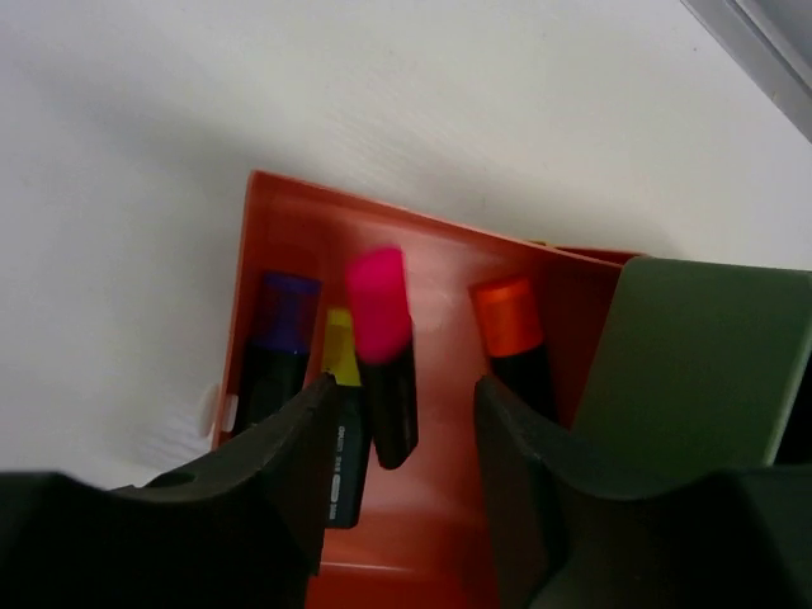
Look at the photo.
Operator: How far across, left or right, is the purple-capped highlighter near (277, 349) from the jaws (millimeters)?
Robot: Left: 56 millimeters
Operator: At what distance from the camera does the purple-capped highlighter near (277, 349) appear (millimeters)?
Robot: 213 millimeters
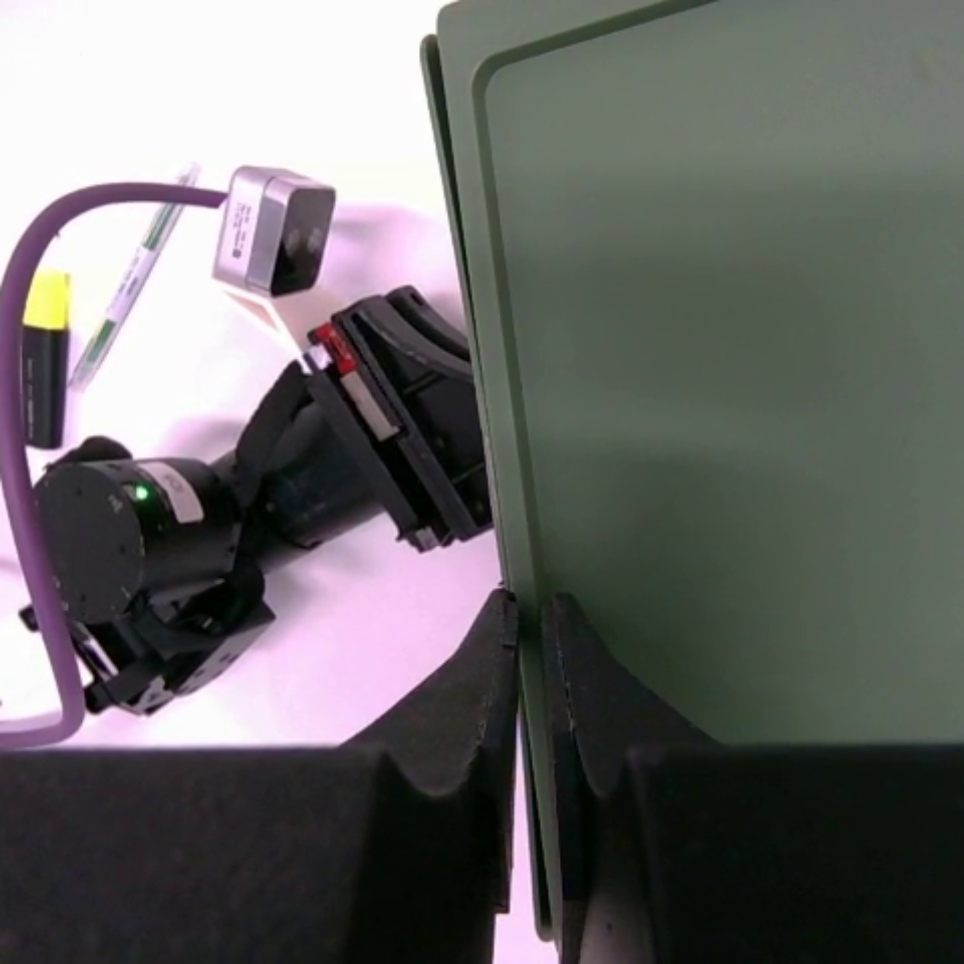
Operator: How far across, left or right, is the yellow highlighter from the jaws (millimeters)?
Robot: Left: 283 millimeters
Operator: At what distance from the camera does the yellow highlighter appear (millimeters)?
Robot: 451 millimeters
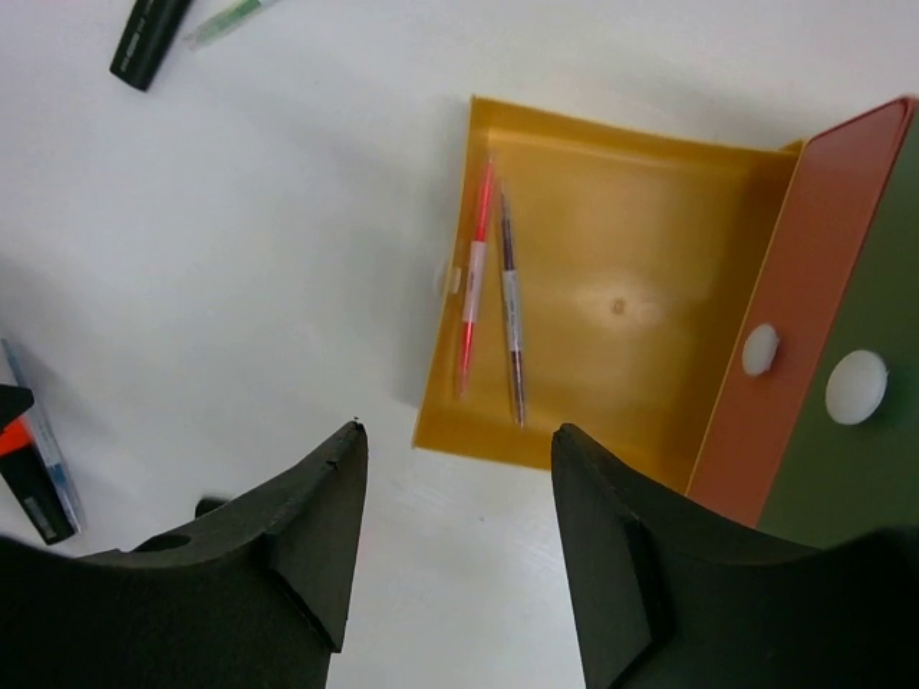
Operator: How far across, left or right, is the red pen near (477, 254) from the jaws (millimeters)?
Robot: Right: 9 millimeters
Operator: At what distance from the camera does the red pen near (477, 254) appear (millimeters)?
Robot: 339 millimeters
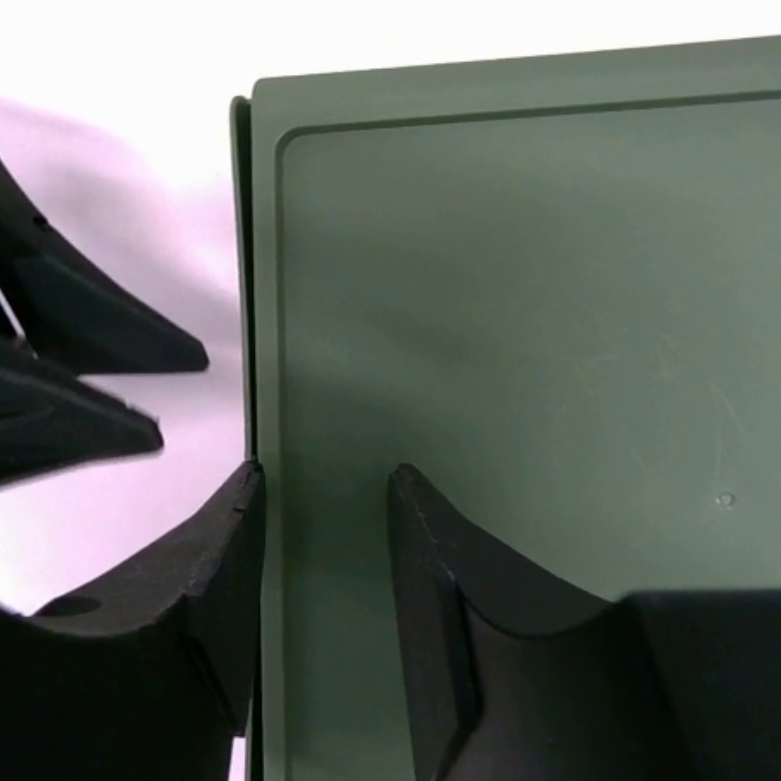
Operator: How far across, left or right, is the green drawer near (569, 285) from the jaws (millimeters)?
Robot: Right: 49 millimeters
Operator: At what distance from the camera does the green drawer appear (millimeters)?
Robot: 135 millimeters
